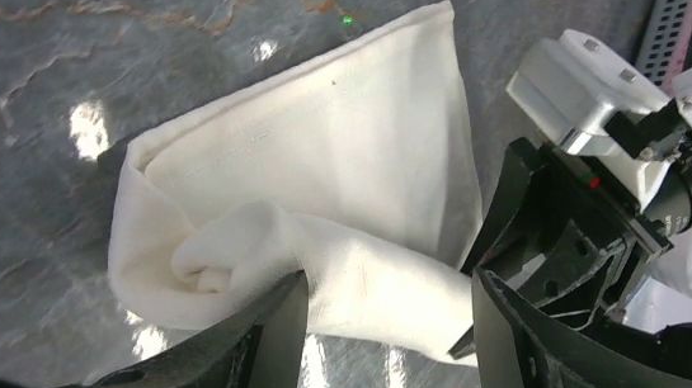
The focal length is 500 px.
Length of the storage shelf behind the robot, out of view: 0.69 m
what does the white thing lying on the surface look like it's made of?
Fabric, probably woven cloth
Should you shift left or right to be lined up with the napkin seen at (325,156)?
left
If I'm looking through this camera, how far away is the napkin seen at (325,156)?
about 21.5 centimeters
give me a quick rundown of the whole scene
A white cloth lies partly folded and bunched up on a dark grey, stone-like surface with shiny reflections. Black gripper fingers show along the bottom edge, and a black and white robotic gripper or arm reaches in from the right next to the cloth.
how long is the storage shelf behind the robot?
The storage shelf is listed as 0.69 m long.
